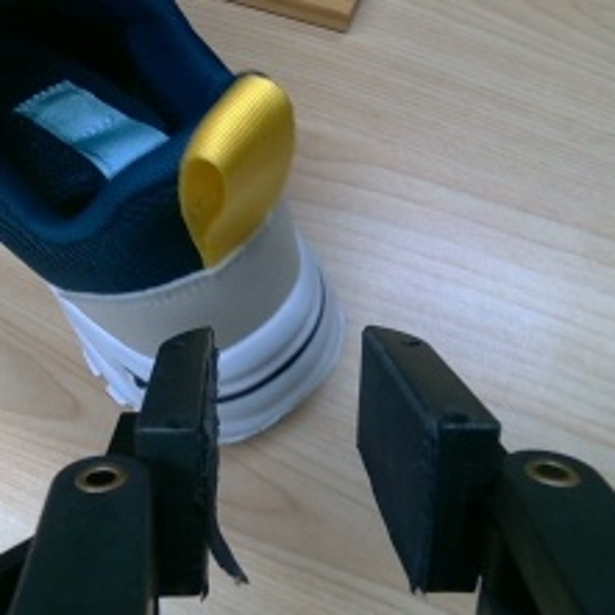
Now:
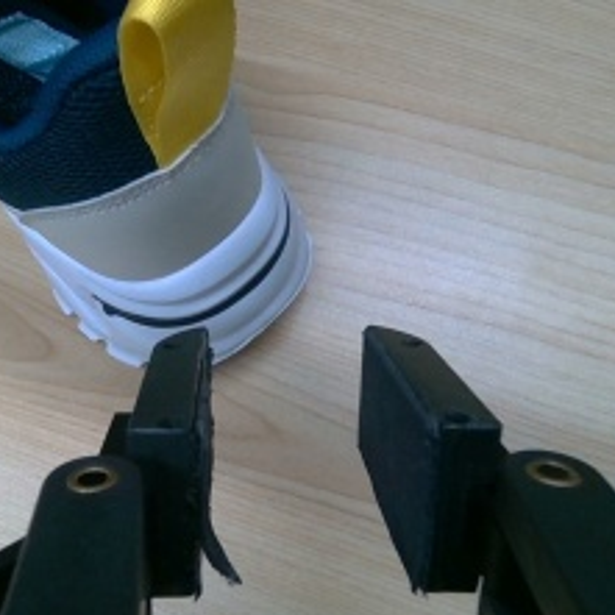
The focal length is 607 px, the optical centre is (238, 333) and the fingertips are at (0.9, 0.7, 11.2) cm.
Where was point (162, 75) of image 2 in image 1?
[218, 198]
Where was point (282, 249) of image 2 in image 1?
[315, 331]
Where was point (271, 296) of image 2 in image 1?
[303, 375]
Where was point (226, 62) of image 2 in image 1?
[280, 180]
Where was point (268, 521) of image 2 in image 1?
[285, 599]
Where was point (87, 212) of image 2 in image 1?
[131, 303]
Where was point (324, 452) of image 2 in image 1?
[344, 532]
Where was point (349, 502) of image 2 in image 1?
[368, 585]
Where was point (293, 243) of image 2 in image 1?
[326, 324]
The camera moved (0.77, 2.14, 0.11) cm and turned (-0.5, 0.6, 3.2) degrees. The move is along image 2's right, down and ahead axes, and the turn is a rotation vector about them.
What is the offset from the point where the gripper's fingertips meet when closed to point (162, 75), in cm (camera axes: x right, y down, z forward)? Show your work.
Same point in image 1: (218, 198)
Lens distortion: small
Without the rotation = (218, 198) rotated by (0.5, -0.6, -3.2) degrees = (204, 194)
Shift in y = 194 - 75 = 119 px
Pixels from centre = 194 - 333 = -139 px
Depth = (focal length · move down - pixels from centre · move ahead) / shift = (607 · 2.14 - (-139) · 0.11) / 119 = (1298.98 - (-15.29)) / 119 = 1314.27 / 119 = 11.0 cm
Right of the camera = (x - centre x) · depth / focal length = (162 - 238) · 11.0 / 607 = -1.4 cm
Down from the camera = (y - centre y) · depth / focal length = (75 - 333) · 11.0 / 607 = -4.7 cm
From the fingertips = (right, down, depth) - fingertips = (-1.4, -4.7, 11.0) - (0.9, 0.7, 11.2) = (-2.3, -5.4, -0.2) cm
If I closed now, would that point be between the fingertips? no
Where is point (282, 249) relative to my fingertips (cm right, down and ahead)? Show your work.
Same point in image 1: (315, 331)
Lens distortion: small
Without the rotation = (315, 331) rotated by (0.5, -0.6, -3.2) degrees = (308, 322)
Shift in y = 322 - 249 = 73 px
Pixels from centre = 322 - 333 = -11 px
Depth = (focal length · move down - pixels from centre · move ahead) / shift = (607 · 2.14 - (-11) · 0.11) / 73 = (1298.98 - (-1.21)) / 73 = 1300.19 / 73 = 17.8 cm
Right of the camera = (x - centre x) · depth / focal length = (282 - 238) · 17.8 / 607 = 1.3 cm
Down from the camera = (y - centre y) · depth / focal length = (249 - 333) · 17.8 / 607 = -2.5 cm
From the fingertips = (right, down, depth) - fingertips = (1.3, -2.5, 17.8) - (0.9, 0.7, 11.2) = (0.4, -3.2, 6.6) cm
If I closed now, would that point be between the fingertips? no
